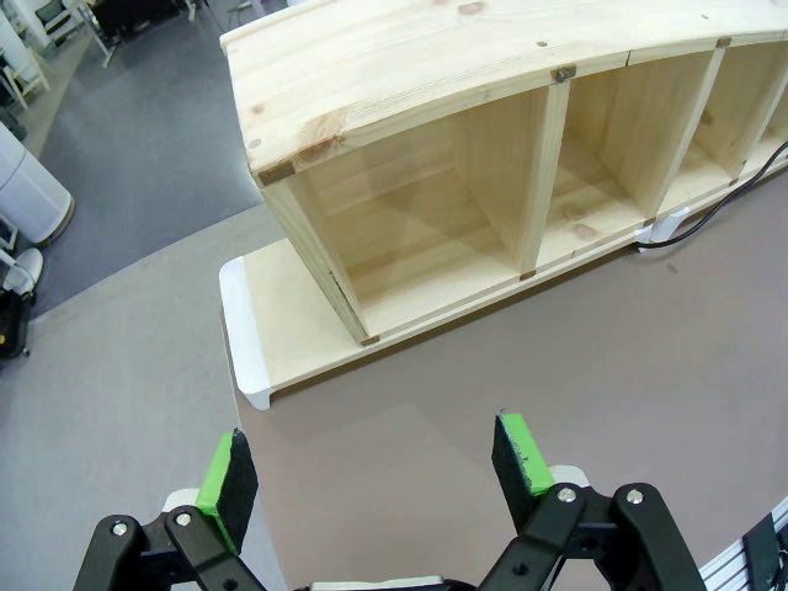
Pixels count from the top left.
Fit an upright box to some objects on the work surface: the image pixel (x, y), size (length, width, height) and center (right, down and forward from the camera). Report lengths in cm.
- wooden board: [292, 201]; [5.8, 2.3, 30.3]; [-4.7, -0.4, 41.4] cm

